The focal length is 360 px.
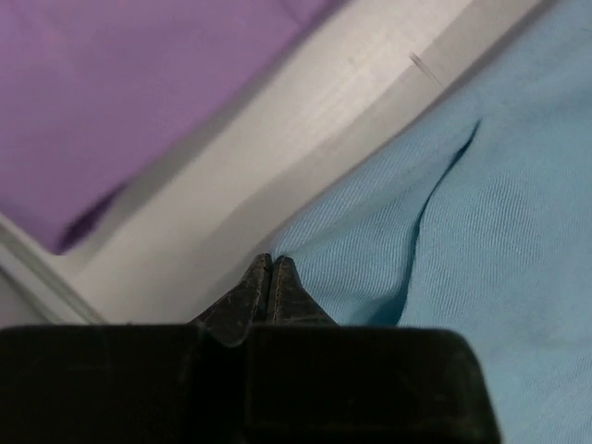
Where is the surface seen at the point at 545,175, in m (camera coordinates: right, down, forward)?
(0.125, -0.025, 0.176)

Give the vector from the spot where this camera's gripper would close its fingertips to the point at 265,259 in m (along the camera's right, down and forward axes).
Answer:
(-0.004, -0.004, -0.011)

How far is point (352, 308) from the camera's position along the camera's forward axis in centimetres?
17.5

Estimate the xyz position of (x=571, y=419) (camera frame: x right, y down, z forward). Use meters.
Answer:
(0.154, 0.106, 0.197)

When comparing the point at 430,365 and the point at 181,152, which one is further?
the point at 181,152

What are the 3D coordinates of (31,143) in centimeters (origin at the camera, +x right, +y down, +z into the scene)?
(-10.8, -3.4, 15.1)

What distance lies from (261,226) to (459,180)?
0.100 meters

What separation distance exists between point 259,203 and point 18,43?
0.126 m

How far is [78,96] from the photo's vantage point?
15.6cm

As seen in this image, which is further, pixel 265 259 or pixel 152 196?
pixel 152 196

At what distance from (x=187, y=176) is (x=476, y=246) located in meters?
0.149

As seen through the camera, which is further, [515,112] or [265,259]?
[515,112]

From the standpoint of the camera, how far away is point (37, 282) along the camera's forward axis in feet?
0.647

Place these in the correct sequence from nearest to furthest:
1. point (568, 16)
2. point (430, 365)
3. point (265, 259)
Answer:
point (430, 365) → point (265, 259) → point (568, 16)

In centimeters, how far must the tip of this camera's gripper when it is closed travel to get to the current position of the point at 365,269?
4.6

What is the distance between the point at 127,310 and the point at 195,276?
0.042 metres

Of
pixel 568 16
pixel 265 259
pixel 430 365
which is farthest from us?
pixel 568 16

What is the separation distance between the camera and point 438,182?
176 mm

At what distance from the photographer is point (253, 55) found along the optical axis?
6.19 inches

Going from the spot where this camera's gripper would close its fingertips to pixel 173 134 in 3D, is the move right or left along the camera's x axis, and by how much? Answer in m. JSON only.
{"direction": "left", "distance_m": 0.045}

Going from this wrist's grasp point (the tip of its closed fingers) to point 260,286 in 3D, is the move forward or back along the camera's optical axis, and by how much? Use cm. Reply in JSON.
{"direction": "back", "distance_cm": 4.2}

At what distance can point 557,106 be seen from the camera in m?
0.173

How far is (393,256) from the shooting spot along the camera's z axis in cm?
17.2

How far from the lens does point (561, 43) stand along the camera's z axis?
16.6cm

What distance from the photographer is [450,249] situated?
6.92 inches

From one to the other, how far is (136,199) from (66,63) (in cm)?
6.7
